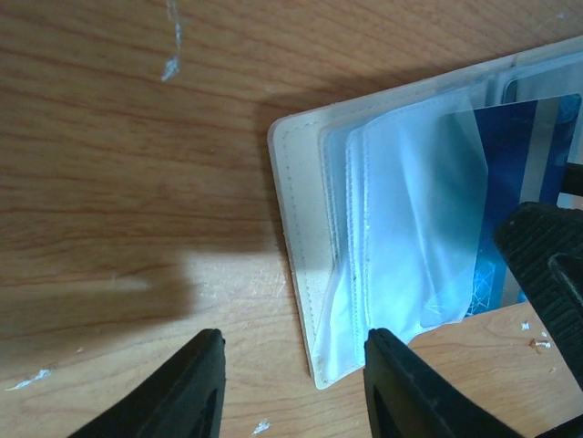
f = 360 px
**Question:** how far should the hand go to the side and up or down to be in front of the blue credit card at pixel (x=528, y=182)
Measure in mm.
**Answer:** right: 83 / up: 31

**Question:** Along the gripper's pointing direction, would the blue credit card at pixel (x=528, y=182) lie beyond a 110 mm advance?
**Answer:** No

